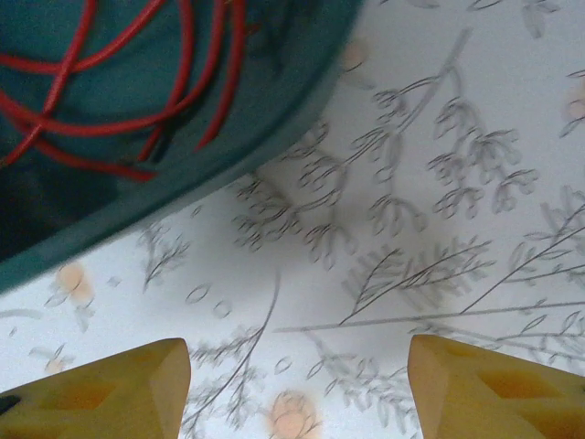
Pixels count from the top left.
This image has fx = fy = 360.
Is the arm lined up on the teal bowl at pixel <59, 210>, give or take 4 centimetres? Nope
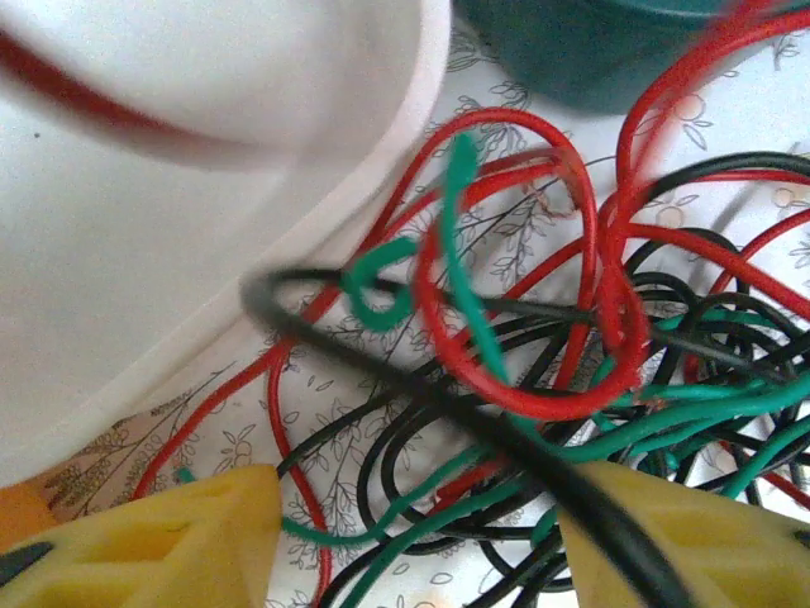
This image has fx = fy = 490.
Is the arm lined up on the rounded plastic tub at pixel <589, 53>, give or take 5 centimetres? Nope
